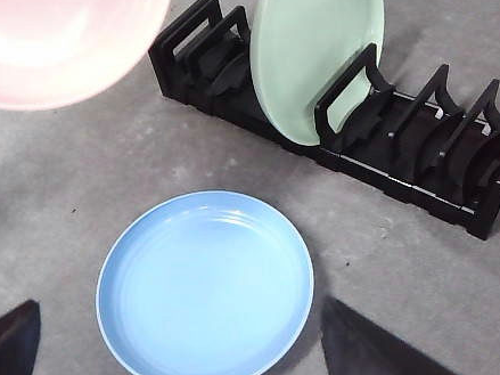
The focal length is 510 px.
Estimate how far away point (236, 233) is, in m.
0.503
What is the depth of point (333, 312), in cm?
11.4
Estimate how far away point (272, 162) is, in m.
0.558
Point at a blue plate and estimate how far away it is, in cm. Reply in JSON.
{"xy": [206, 286], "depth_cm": 47.7}
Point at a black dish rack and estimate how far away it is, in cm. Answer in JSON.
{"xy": [376, 138], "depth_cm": 52.2}
